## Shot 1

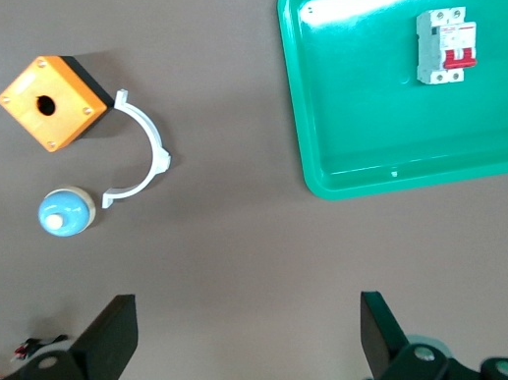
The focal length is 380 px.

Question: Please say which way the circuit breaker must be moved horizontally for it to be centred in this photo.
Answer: Left.

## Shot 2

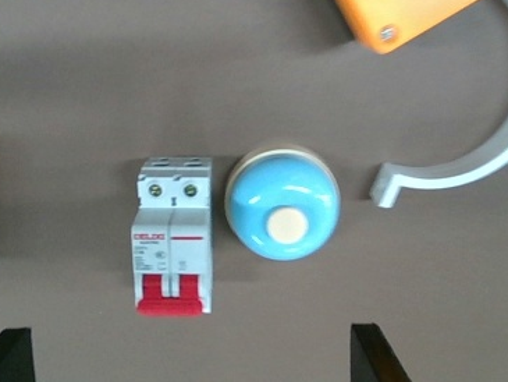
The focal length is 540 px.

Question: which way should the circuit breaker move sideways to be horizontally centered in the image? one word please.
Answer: Right.

